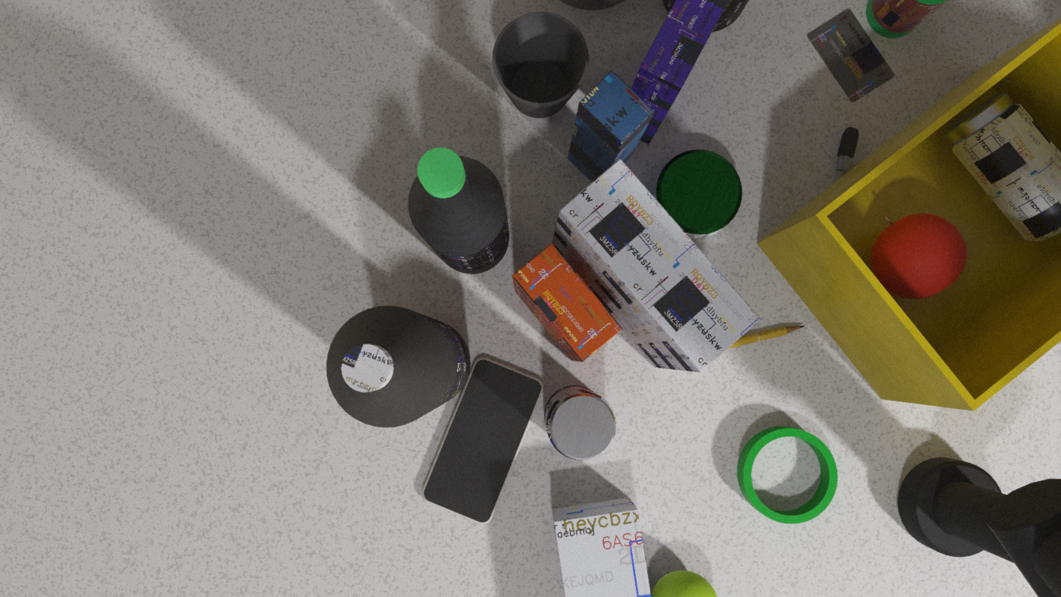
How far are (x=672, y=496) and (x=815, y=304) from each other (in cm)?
23.7

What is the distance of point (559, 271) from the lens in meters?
0.650

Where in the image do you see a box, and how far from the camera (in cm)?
[564,304], 64.8 cm

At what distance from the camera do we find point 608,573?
746 millimetres

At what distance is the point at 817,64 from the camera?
2.759 feet

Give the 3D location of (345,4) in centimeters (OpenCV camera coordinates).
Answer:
(-19.2, -30.5, 84.3)

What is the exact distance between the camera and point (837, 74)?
2.754ft

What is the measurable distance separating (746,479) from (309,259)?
48.6cm

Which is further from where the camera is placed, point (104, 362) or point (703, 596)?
point (104, 362)

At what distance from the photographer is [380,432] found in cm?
81.3

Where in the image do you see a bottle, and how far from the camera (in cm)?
[395, 365], 52.8 cm

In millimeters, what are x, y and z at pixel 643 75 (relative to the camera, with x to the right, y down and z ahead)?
(93, -184, 671)

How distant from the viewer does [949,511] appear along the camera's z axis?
0.745 metres

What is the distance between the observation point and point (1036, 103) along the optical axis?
80.0cm

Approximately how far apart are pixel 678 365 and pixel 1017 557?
0.968 feet

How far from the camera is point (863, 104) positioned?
838mm

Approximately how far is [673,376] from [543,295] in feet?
0.756

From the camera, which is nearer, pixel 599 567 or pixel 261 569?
pixel 599 567

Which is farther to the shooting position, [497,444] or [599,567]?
[497,444]
